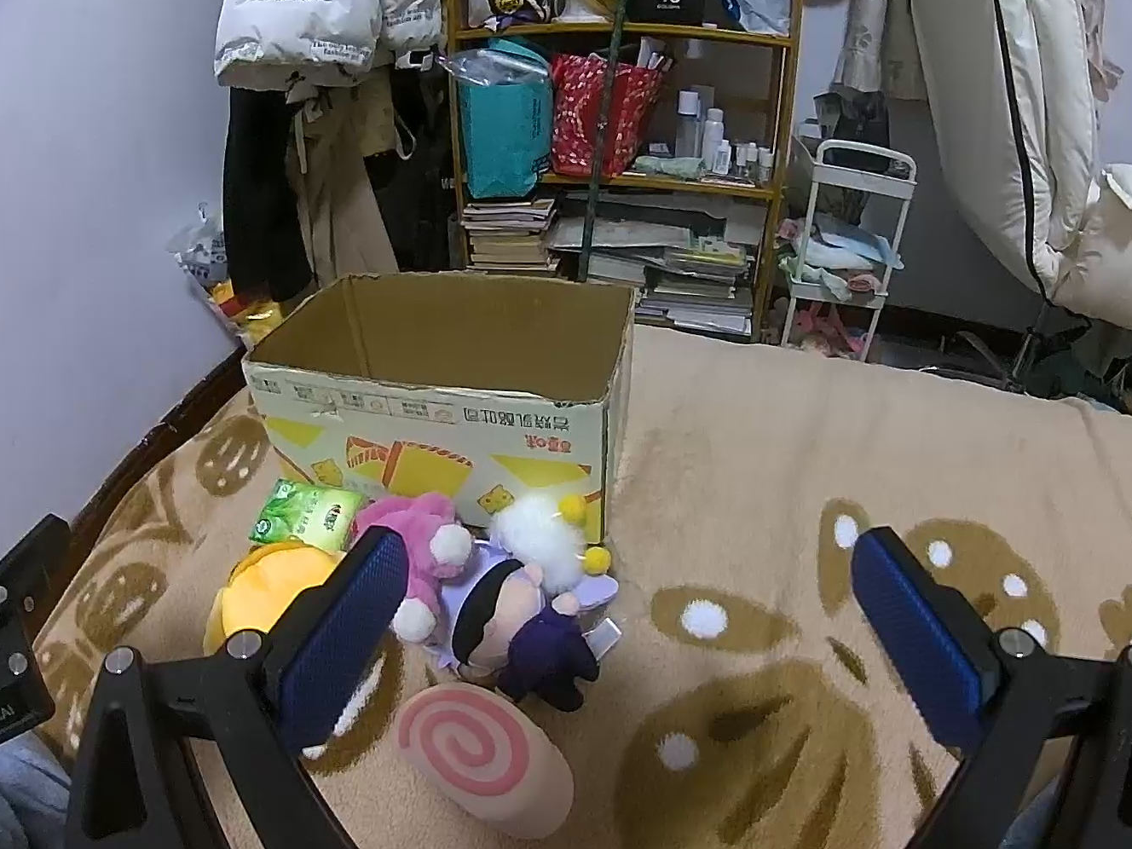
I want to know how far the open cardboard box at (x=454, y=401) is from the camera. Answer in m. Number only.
0.266
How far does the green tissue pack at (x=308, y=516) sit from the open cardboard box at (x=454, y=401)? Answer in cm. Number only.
13.7
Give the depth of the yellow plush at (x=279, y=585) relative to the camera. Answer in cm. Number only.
21.3
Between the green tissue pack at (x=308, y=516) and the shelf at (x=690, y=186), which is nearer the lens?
green tissue pack
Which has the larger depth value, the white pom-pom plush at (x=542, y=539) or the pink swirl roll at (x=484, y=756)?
white pom-pom plush
